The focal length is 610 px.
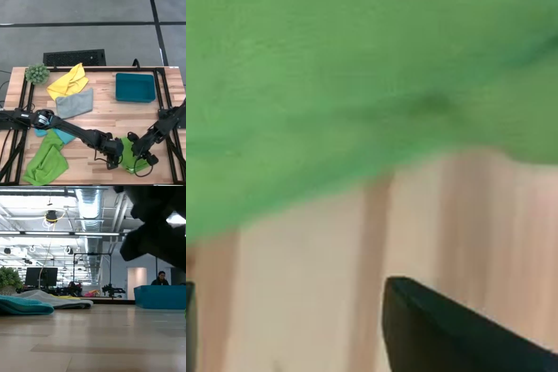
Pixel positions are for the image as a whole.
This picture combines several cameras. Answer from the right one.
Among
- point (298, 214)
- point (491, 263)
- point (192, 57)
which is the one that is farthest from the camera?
point (491, 263)

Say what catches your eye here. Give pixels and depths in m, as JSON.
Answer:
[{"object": "folded green towel", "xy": [209, 25], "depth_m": 0.149}]

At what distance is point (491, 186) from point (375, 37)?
0.204ft

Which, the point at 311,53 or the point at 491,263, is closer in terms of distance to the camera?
the point at 311,53

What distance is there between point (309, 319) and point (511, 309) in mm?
66

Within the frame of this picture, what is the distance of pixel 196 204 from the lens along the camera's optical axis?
15.0 cm

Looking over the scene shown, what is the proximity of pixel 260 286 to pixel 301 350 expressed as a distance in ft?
0.068

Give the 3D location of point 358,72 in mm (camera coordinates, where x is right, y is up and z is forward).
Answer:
(-4, 30, 165)

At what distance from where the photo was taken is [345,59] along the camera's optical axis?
164 mm

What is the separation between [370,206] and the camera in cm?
17.9

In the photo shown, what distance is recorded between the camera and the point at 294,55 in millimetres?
158

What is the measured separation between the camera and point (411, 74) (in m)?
0.171

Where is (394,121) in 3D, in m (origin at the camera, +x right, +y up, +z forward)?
(0.005, 0.018, 0.177)

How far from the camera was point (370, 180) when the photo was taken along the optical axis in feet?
0.588

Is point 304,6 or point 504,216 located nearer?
point 304,6

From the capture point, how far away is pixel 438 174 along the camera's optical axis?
0.191m

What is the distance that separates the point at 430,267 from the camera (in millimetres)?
186

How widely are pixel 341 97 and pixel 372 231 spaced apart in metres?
0.040
